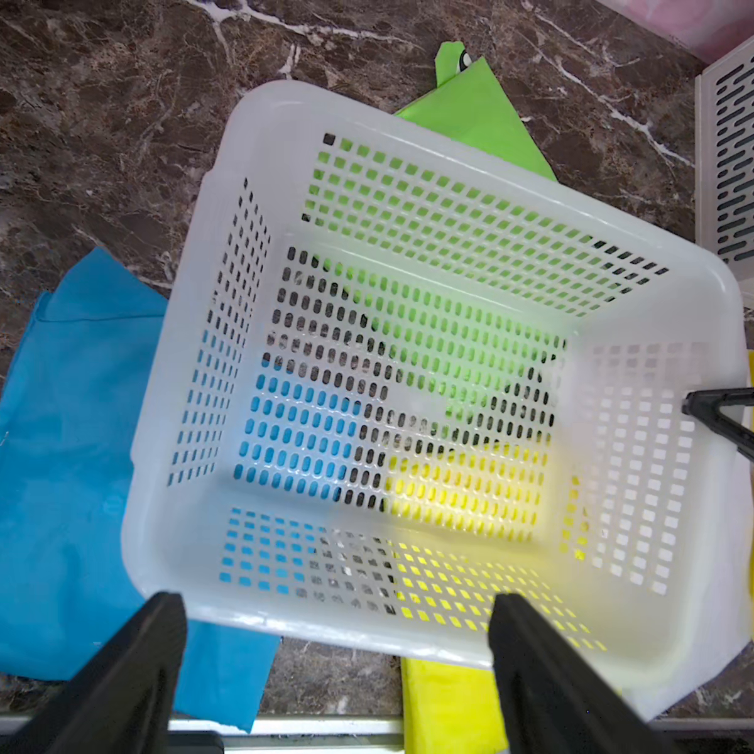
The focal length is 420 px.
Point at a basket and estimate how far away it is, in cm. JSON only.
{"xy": [440, 341], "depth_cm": 34.7}
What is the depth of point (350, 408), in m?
0.321
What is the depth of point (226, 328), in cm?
24.3
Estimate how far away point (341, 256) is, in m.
0.322
